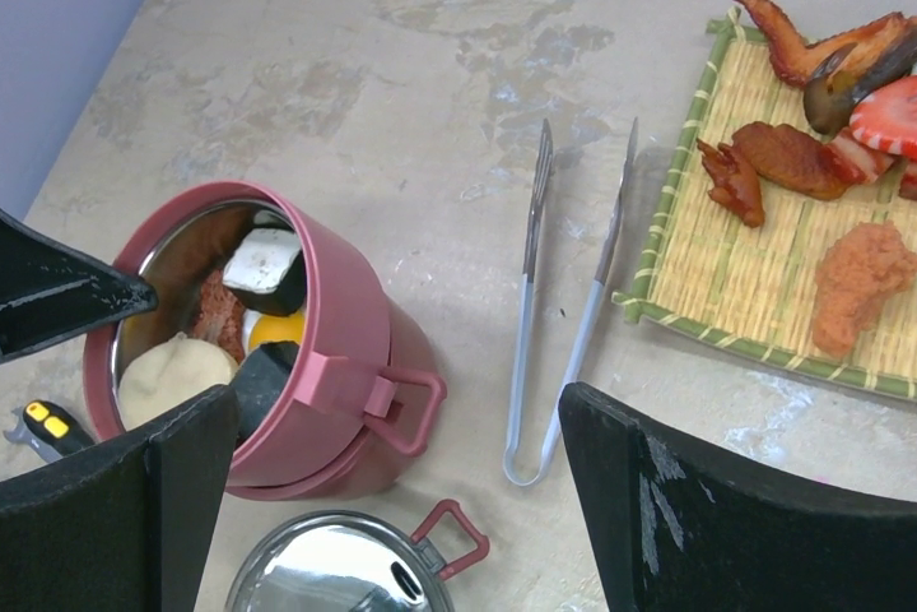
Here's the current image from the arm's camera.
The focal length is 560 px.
Question: how far forward must the claw go to be level with the brown chunk at (866, 270)
A) 0.234 metres
B) 0.330 metres
C) 0.118 metres
D) 0.166 metres
Answer: C

Question: Relative to the gripper, how far over to the left or right is the brown chunk at (866, 270)?
A) left 0.230 metres
B) right 0.230 metres
Answer: B

